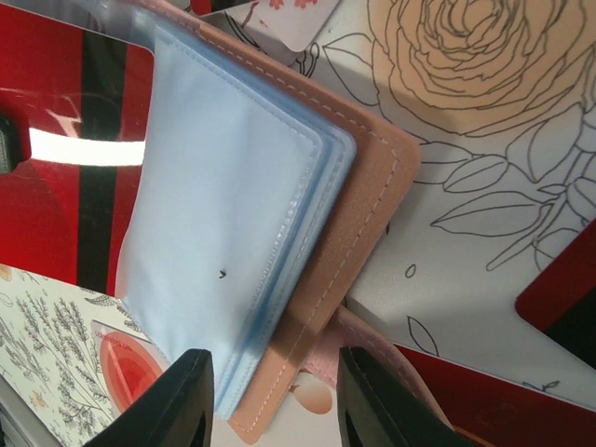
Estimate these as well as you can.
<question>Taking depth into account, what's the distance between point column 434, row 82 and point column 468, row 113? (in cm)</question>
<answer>About 0.8 centimeters apart.</answer>
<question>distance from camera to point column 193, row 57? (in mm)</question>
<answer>83 millimeters from the camera.</answer>
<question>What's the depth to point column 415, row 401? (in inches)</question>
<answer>2.6 inches or so.</answer>
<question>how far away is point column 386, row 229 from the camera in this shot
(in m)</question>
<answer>Depth: 0.084 meters.</answer>
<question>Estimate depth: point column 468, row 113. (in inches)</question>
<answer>Somewhere near 2.7 inches.</answer>
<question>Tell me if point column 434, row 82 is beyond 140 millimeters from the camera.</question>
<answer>no</answer>
